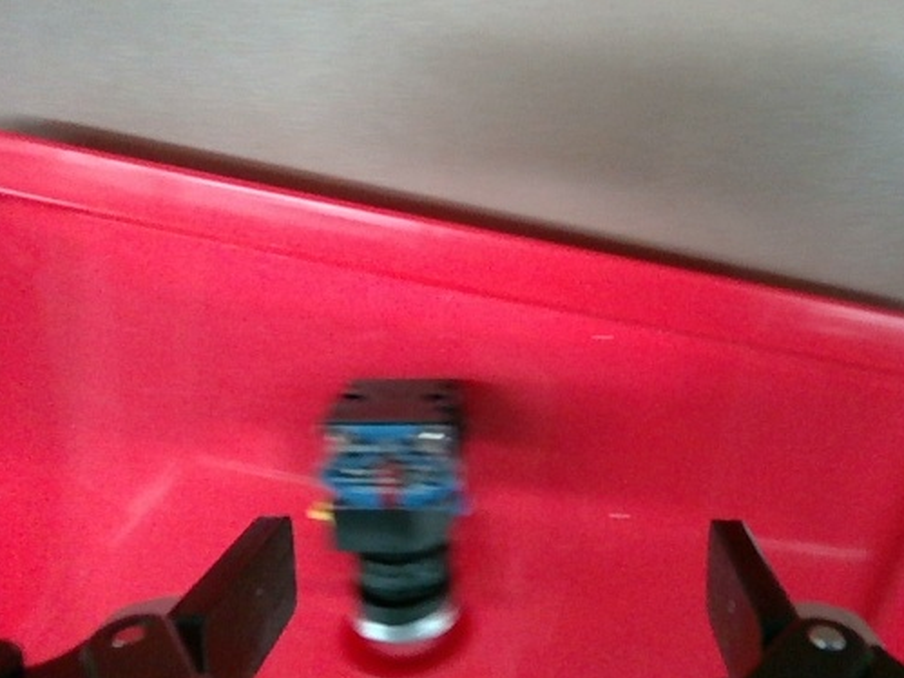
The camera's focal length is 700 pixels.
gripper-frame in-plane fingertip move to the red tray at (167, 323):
left by 9.5 centimetres / up by 5.2 centimetres
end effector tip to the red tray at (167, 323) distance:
11.4 centimetres
